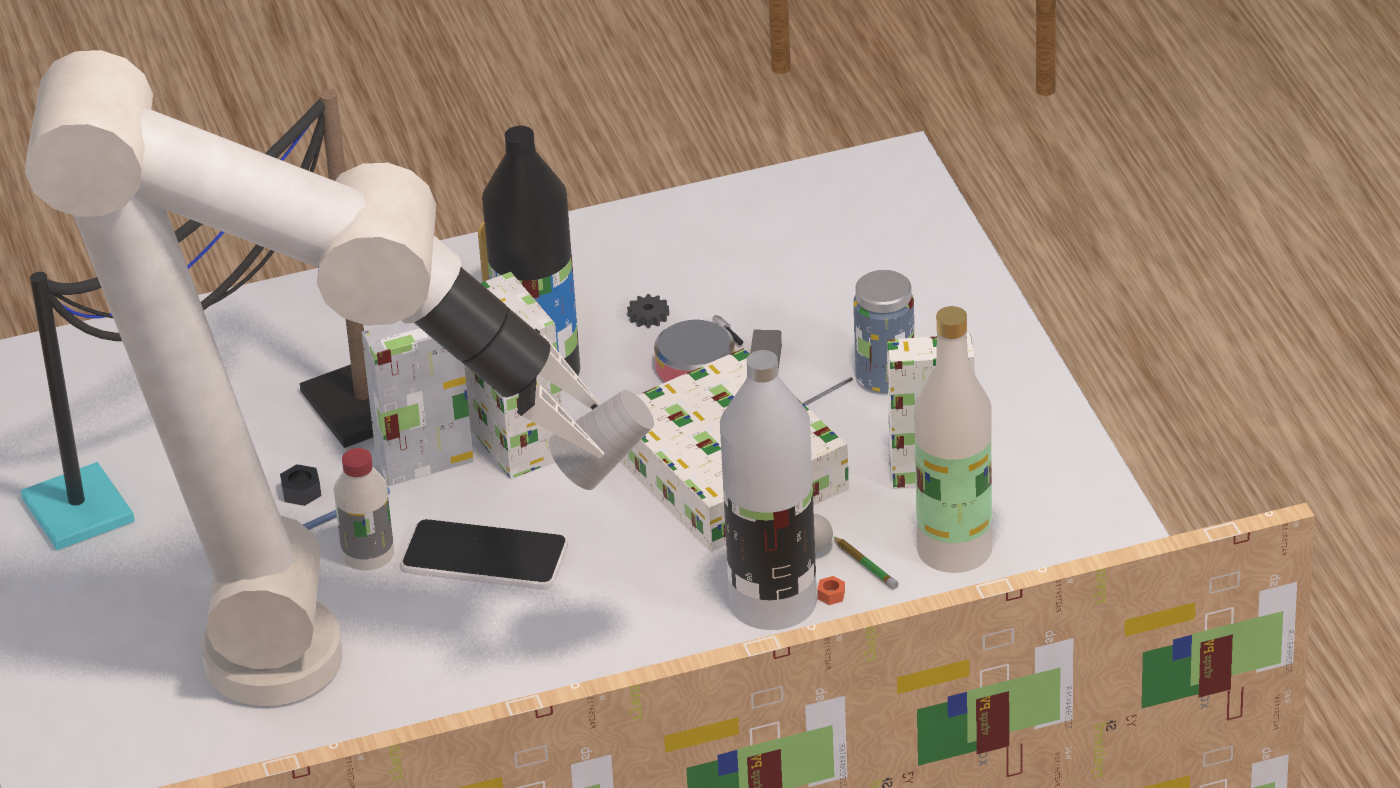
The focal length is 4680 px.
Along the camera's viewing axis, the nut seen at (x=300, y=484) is 4.86 metres out.
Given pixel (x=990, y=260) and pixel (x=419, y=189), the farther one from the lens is pixel (x=990, y=260).
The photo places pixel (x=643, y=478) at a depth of 4.83 metres.
